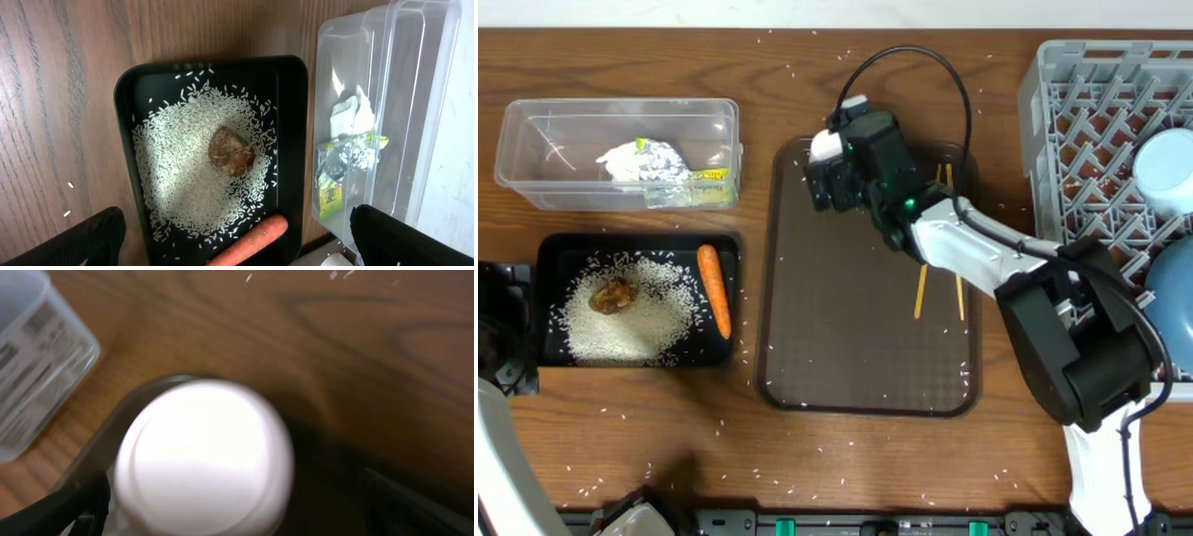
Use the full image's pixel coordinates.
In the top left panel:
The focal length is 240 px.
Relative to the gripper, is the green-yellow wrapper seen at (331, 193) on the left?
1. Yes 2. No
2.
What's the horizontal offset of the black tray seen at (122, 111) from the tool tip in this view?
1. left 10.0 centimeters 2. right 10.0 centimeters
1.
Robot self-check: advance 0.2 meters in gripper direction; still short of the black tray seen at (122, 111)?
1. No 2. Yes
1.
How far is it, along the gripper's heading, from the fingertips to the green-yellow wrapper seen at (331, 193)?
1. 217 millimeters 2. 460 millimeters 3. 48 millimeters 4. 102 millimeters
1.
